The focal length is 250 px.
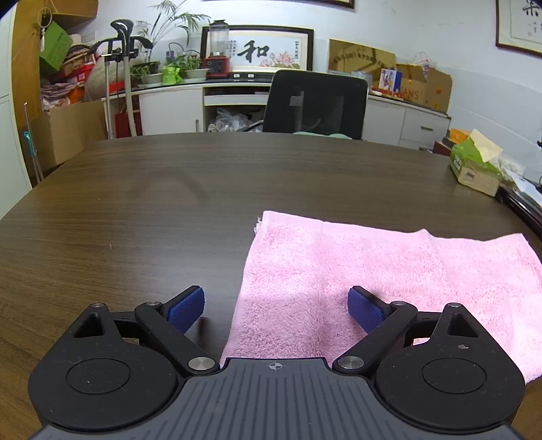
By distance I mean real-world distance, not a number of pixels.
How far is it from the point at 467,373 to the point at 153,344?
9.7cm

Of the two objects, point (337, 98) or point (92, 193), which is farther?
point (337, 98)

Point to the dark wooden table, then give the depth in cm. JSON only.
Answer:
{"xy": [169, 210], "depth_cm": 24.0}

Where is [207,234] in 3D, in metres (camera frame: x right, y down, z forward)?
(-0.061, 0.004, 0.213)

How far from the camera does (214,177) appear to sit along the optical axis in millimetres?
306

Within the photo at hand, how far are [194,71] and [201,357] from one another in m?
1.607

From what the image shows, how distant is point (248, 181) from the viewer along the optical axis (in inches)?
11.85

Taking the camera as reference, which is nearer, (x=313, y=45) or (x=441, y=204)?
(x=441, y=204)

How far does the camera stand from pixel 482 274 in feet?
0.591

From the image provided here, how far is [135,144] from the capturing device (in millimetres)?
429

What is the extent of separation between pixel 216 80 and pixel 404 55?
1.497 m

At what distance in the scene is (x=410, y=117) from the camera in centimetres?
131.4

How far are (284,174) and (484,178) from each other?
38.1 cm

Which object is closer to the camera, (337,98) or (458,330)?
(458,330)

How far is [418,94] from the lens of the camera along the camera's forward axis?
1.337m

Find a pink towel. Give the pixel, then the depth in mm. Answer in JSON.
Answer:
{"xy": [389, 270], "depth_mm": 183}

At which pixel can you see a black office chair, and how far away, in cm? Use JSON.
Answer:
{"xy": [314, 101], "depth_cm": 95.4}

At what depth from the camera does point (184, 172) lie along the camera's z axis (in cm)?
31.5

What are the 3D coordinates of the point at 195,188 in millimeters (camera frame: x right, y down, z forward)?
(-94, -47, 279)

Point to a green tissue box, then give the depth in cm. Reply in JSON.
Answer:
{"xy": [474, 166], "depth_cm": 35.1}

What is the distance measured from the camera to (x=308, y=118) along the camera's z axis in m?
1.002
